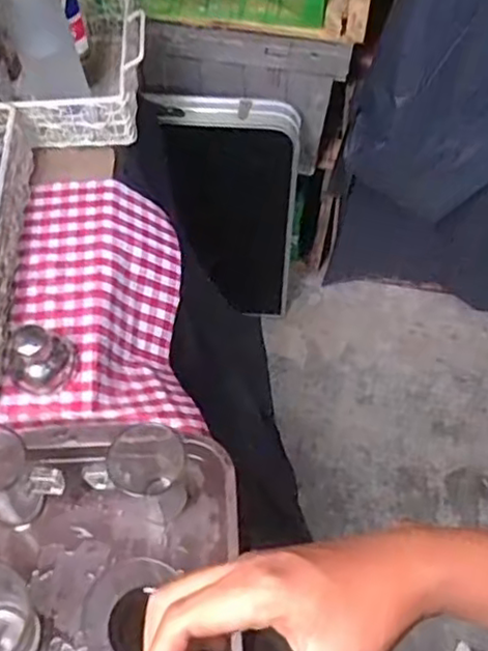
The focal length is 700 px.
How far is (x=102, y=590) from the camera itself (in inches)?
27.01

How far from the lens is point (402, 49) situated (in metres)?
1.190

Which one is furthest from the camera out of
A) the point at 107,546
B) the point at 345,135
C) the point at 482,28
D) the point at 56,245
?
the point at 345,135

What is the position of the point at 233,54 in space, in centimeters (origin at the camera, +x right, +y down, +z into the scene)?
(-1.8, -45.8, 118.8)

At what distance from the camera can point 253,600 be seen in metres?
0.320

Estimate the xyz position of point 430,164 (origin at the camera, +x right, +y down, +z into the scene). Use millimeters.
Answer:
(362, -312, 1358)

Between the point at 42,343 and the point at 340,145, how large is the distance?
2.770 ft

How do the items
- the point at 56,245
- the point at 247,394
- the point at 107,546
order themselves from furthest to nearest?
1. the point at 247,394
2. the point at 56,245
3. the point at 107,546

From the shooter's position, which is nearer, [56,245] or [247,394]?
[56,245]

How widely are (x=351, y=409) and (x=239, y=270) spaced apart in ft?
1.303

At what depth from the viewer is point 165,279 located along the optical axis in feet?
3.002

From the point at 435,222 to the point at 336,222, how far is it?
0.218 meters

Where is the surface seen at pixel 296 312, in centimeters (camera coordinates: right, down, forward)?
(12.5, -3.0, 164.9)

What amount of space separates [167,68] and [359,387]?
79.0cm

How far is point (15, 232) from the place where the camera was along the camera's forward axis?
850 millimetres

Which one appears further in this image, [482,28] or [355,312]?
[355,312]

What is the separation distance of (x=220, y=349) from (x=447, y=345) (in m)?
0.537

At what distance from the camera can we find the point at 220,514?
72.3 centimetres

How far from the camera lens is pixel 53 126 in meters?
0.918

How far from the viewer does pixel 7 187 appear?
83.4cm

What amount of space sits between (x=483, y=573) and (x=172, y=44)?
1058 mm

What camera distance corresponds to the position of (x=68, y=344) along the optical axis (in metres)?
0.775

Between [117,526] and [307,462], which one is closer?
[117,526]
